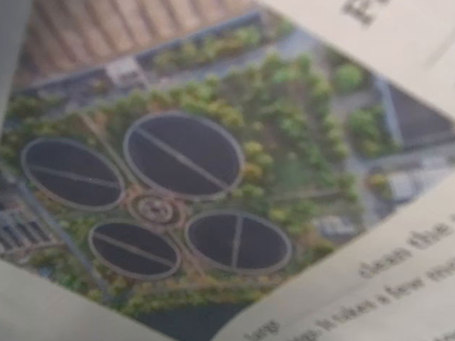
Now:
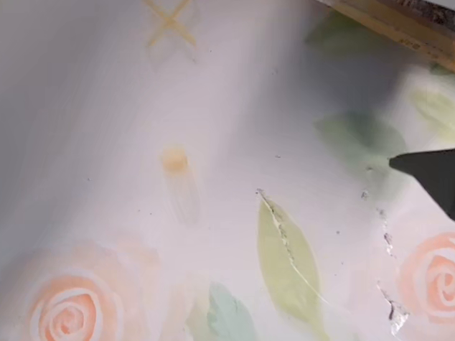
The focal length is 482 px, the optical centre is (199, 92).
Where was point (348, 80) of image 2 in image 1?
moved
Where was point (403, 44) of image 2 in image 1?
moved
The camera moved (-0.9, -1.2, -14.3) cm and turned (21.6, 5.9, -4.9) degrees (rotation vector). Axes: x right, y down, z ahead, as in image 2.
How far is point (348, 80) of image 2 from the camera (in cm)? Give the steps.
In image 1: it moved, so can't triangulate
Depth by eye ≈ 22.7 cm
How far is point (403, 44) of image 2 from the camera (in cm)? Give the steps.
In image 1: it moved, so can't triangulate
Depth by eye ≈ 23.0 cm
